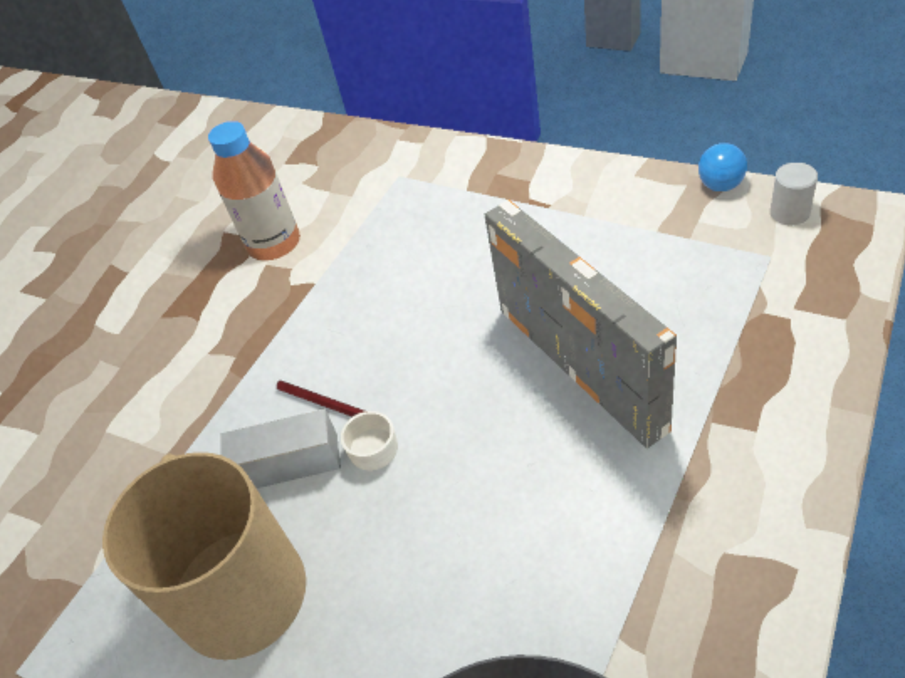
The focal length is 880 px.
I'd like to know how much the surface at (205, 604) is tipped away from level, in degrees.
90°

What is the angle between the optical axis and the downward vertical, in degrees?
41°

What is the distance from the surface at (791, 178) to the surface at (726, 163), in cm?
6 centimetres

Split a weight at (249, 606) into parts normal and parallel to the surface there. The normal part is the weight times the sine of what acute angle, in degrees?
0°

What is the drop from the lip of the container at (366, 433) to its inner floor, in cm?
2 centimetres

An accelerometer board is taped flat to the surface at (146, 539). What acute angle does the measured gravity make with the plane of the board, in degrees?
0°

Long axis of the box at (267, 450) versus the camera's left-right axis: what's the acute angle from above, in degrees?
10°

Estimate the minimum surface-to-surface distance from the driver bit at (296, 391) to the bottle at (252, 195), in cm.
15 centimetres

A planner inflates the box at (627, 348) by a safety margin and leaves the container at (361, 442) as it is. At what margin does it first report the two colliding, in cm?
13 centimetres

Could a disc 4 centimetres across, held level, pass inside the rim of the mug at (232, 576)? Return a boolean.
True

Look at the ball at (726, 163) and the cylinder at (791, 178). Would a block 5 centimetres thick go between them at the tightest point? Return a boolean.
False

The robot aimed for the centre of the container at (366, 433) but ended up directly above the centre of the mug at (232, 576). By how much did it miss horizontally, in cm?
14 centimetres

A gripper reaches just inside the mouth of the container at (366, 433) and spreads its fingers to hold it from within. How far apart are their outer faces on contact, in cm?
3 centimetres

